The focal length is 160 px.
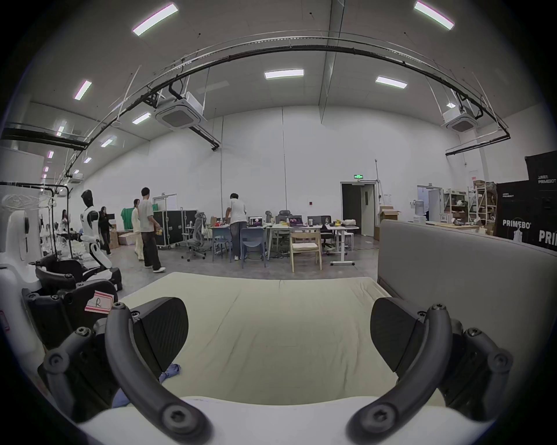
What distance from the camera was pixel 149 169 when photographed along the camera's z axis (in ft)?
21.653

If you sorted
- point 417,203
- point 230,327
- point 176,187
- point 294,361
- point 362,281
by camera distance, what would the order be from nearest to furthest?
point 294,361, point 230,327, point 362,281, point 417,203, point 176,187

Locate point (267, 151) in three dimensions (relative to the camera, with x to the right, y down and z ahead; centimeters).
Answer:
(-43.0, -274.7, 593.3)

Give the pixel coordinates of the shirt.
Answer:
(170, 371)

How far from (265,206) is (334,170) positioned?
2888 mm

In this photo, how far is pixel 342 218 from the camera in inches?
228.68

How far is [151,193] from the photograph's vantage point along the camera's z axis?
6.685m

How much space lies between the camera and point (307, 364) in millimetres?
483

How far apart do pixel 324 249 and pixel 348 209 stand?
297.9 cm

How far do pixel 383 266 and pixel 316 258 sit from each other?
2477mm

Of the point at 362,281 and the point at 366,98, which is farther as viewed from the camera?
the point at 366,98

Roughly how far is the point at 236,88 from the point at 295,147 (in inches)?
122.00

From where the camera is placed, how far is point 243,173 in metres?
6.092

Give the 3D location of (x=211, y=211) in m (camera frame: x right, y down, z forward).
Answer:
(-2.733, -0.443, 6.355)

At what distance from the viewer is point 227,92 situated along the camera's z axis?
4.435m

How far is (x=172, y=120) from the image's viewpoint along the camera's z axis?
272.7 cm

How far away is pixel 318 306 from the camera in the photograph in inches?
36.28

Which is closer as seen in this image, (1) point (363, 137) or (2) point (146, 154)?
(1) point (363, 137)
